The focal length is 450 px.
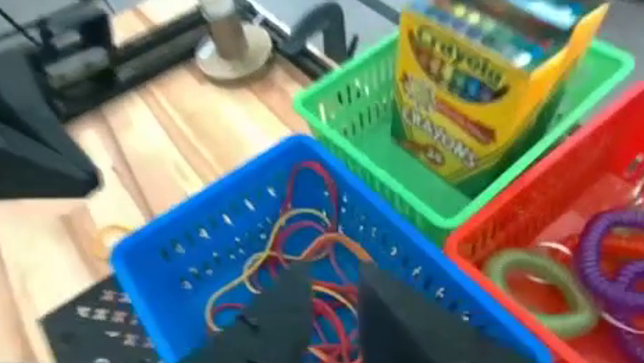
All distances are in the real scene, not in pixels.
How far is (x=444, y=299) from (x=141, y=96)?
1.597ft

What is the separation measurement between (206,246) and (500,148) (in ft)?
0.505

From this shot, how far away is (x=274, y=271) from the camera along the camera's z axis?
0.779ft

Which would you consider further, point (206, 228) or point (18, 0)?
point (18, 0)

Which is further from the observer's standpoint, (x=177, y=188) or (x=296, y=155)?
(x=177, y=188)

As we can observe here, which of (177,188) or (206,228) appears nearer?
(206,228)

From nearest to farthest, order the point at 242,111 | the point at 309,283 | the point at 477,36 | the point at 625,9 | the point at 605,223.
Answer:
the point at 309,283, the point at 477,36, the point at 605,223, the point at 242,111, the point at 625,9

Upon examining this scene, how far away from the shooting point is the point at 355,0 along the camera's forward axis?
2.153m

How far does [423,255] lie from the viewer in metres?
0.189

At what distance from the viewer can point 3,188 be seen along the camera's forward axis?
187 millimetres

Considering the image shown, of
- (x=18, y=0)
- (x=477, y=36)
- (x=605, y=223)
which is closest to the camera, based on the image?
(x=477, y=36)

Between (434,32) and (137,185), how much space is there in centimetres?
36.5

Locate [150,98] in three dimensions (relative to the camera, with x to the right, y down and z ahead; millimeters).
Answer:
(-214, -104, 555)

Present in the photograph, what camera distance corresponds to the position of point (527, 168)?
0.685ft

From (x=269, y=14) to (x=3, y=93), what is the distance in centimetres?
47.2

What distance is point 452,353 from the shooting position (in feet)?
0.204

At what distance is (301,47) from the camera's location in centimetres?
55.7

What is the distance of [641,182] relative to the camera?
0.256m

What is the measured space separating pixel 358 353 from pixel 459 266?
0.218 ft

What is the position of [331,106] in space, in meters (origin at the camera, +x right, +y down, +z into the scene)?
(0.005, -0.043, 0.265)

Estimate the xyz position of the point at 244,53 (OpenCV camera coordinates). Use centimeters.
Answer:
(-9.7, -15.7, 55.6)

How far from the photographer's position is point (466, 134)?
0.237 meters

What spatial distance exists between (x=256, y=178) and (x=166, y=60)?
0.419 metres
